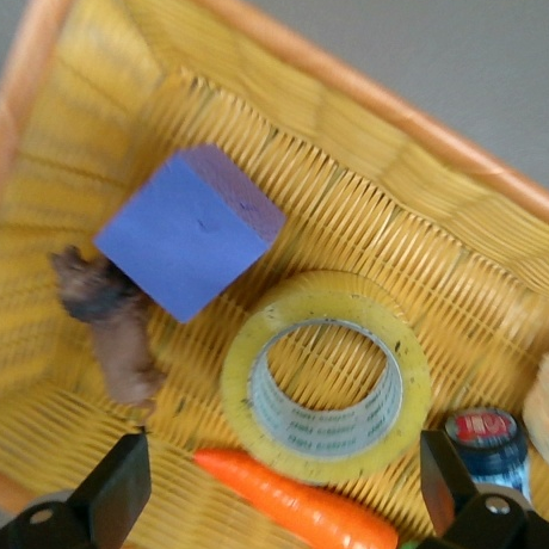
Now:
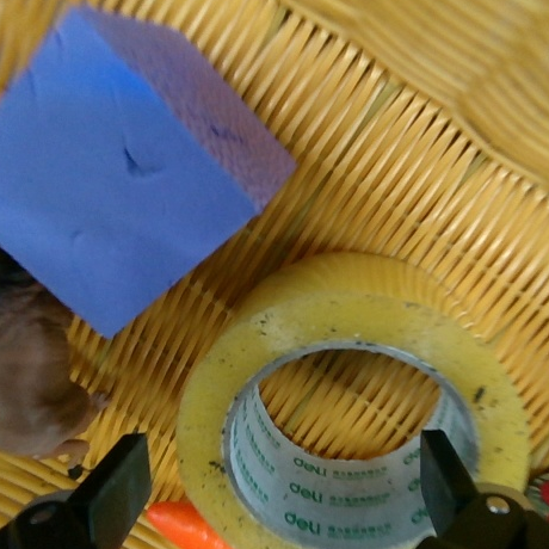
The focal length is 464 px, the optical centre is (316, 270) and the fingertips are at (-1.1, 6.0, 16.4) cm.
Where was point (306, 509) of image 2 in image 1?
[302, 435]
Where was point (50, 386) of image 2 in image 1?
[141, 360]
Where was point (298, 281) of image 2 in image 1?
[289, 287]
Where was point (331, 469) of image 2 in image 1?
[318, 416]
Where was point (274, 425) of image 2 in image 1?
[279, 389]
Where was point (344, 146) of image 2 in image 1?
[314, 205]
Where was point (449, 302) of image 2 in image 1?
[387, 299]
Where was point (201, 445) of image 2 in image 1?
[236, 389]
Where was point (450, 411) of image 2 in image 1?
[390, 367]
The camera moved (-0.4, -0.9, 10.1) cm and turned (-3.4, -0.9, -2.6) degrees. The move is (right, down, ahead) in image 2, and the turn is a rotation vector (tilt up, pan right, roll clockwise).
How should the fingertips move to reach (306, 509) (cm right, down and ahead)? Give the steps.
Match in image 1: (302, 435)
Lens distortion: small
Corrected for the turn = (302, 435) rotated by (3.4, 0.9, 2.6) degrees = (303, 404)
Disparity in y = 404 - 509 = -105 px
Pixels from centre = 404 - 270 = 134 px
Depth = (focal length * move down - pixels from centre * move ahead) / disparity = (464 * (-0.9) - 134 * 10.1) / (-105) = (-417.6 - 1353.4) / (-105) = -1771 / (-105) = 16.9 cm
Right of the camera = (x - centre x) * depth / focal length = (306 - 316) * 16.9 / 464 = -0.4 cm
Down from the camera = (y - centre y) * depth / focal length = (509 - 270) * 16.9 / 464 = 8.7 cm
From the fingertips = (right, down, depth) - fingertips = (-0.4, 8.7, 16.9) - (-1.1, 6.0, 16.4) = (0.7, 2.7, 0.5) cm
Between the fingers? no
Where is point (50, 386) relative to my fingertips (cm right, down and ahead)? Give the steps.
Match in image 1: (141, 360)
Lens distortion: small
Corrected for the turn = (141, 360) rotated by (3.4, 0.9, 2.6) degrees = (148, 324)
Disparity in x = 148 - 50 = 98 px
Pixels from centre = 148 - 316 = -168 px
Depth = (focal length * move right - pixels from centre * move ahead) / disparity = (464 * (-0.4) - (-168) * 10.1) / 98 = (-185.6 - (-1696.8)) / 98 = 1511.2 / 98 = 15.4 cm
Right of the camera = (x - centre x) * depth / focal length = (50 - 316) * 15.4 / 464 = -8.8 cm
Down from the camera = (y - centre y) * depth / focal length = (386 - 270) * 15.4 / 464 = 3.9 cm
From the fingertips = (right, down, depth) - fingertips = (-8.8, 3.9, 15.4) - (-1.1, 6.0, 16.4) = (-7.7, -2.1, -1.0) cm
Between the fingers? no
